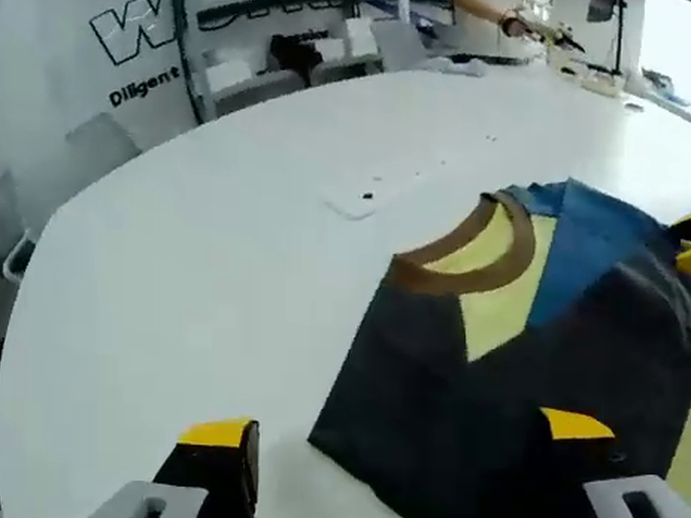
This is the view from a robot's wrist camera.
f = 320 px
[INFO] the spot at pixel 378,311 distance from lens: 185 mm
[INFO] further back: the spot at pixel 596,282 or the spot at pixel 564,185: the spot at pixel 564,185
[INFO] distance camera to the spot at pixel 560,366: 134 mm
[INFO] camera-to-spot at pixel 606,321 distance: 146 mm
